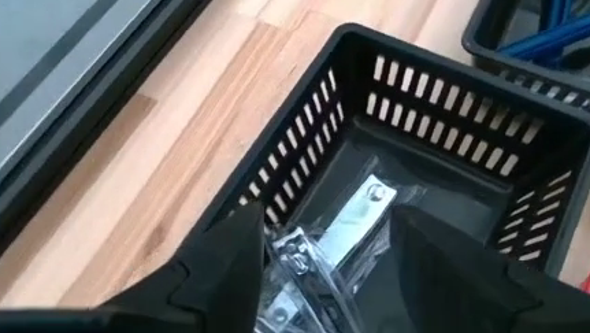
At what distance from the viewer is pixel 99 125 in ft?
0.815

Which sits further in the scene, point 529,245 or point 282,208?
point 282,208

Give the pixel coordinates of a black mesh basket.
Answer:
(471, 132)

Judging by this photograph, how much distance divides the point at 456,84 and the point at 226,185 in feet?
0.343

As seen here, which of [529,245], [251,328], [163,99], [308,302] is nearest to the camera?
[251,328]

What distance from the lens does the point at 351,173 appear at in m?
0.220

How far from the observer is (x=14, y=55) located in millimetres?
1522

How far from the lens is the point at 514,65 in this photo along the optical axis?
179mm

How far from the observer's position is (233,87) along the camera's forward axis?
0.843ft

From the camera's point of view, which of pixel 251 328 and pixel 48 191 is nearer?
pixel 251 328

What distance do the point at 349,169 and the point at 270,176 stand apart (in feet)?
0.166

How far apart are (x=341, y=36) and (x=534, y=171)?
0.104 metres

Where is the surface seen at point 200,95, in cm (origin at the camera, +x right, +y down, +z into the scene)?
(-5.5, -4.2, 25.7)

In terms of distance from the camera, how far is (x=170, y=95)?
0.259 meters

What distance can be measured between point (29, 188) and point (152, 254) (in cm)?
7.3

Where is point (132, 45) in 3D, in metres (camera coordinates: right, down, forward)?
(-0.095, -0.070, 0.253)

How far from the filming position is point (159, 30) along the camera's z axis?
0.849 feet

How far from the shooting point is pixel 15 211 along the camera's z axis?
0.729 ft
